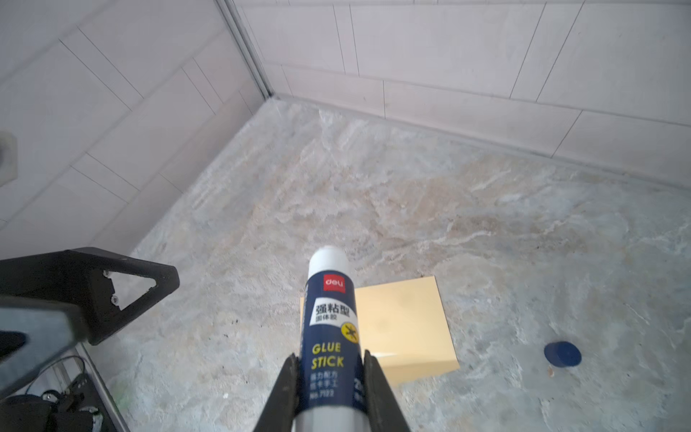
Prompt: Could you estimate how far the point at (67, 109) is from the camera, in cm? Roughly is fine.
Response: Roughly 46 cm

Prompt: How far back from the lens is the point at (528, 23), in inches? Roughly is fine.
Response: Roughly 13 in

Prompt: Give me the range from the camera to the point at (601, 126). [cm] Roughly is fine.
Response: Roughly 37 cm

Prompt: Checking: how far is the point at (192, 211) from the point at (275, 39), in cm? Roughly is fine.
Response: Roughly 45 cm

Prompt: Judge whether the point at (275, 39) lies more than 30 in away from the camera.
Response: No

